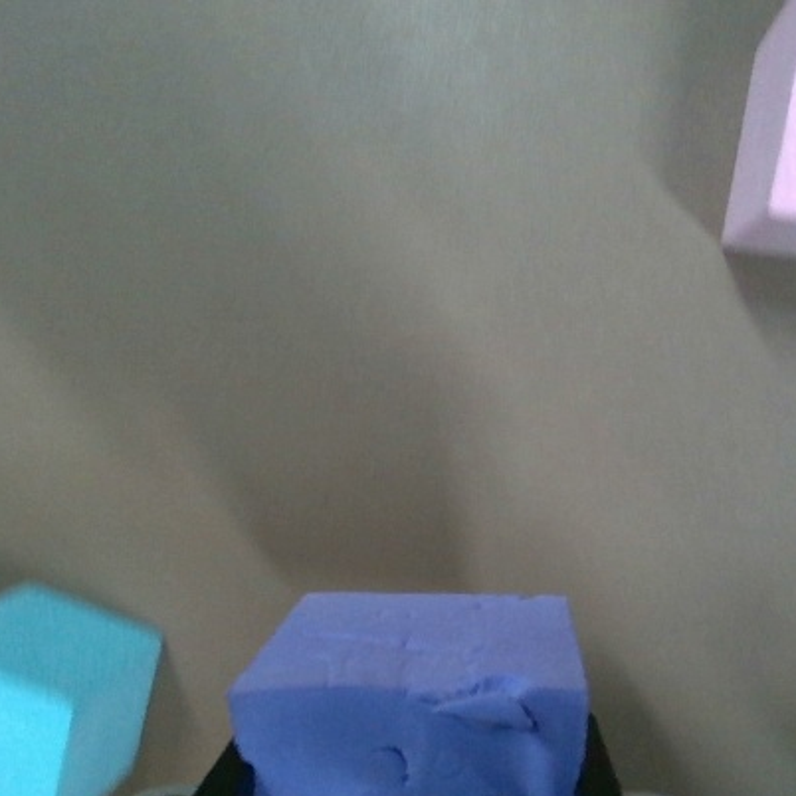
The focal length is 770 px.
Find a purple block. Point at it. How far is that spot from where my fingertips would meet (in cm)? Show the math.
Where the fingertips would meet: pixel (423, 773), depth ≈ 16.4 cm
Purple block: pixel (410, 727), depth ≈ 12.8 cm
Forward = object depth - fingertip depth = 12.8 - 16.4 = -3.6 cm
Right of the fingertips ≈ 0.0 cm
Down from the fingertips ≈ -2.2 cm
Straight-line distance = √(forward² + right² + down²) = √((-3.6)² + 0.0² + (-2.2)²) = 4.2 cm
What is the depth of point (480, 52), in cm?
24.8
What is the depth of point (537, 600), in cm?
16.4
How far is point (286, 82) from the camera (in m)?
0.257
